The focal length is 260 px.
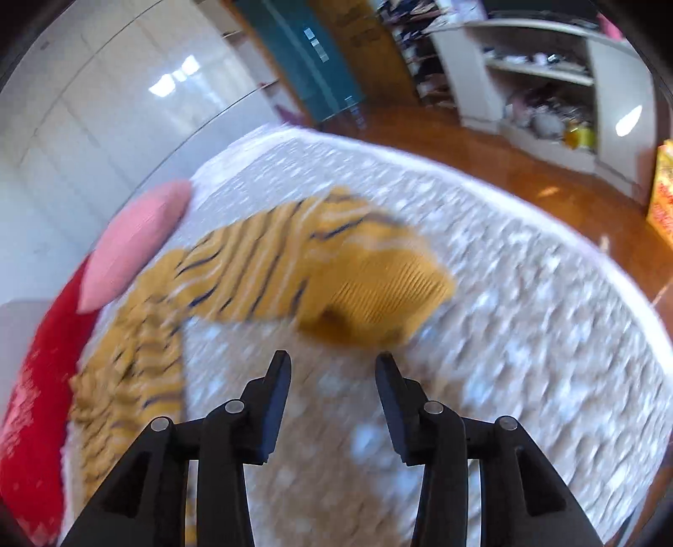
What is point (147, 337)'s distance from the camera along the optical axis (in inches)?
10.11

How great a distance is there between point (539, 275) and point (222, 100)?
225.0 cm

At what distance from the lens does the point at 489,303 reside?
5.13 inches

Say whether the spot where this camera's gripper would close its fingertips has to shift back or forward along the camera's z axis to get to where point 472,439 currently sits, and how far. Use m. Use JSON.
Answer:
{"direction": "back", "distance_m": 0.068}

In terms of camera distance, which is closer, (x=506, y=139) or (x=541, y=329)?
(x=541, y=329)

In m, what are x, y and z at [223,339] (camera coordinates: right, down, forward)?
(-0.099, 0.045, 0.221)

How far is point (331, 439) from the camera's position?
0.420 feet

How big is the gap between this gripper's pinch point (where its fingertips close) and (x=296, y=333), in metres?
0.06

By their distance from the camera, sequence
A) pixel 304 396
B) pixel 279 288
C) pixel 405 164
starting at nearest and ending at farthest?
pixel 304 396
pixel 279 288
pixel 405 164

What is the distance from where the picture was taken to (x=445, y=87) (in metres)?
1.34

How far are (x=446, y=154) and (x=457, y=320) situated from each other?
1526mm

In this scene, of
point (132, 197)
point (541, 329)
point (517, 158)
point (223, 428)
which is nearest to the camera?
point (223, 428)

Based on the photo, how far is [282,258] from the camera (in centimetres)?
24.2

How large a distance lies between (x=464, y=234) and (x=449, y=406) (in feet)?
0.39

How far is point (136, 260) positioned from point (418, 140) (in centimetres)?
173.4

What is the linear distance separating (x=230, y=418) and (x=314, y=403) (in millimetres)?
85

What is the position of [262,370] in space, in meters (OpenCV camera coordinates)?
(-0.051, 0.059, 0.179)

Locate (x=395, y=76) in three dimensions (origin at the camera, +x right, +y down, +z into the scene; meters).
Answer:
(0.580, -1.951, 1.710)

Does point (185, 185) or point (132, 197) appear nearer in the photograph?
point (185, 185)

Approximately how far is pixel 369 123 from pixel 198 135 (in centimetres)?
151.8

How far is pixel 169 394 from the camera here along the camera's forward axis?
20.2 centimetres

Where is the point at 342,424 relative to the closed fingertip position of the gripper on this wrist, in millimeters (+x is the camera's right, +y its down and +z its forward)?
(5, 39, 2)

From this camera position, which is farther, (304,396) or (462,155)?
(462,155)

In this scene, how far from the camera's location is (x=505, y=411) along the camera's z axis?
0.309 ft

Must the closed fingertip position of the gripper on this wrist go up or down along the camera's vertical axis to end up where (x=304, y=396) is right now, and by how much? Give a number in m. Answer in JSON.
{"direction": "down", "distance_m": 0.030}

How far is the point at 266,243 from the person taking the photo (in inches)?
10.66

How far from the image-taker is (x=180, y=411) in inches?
7.45
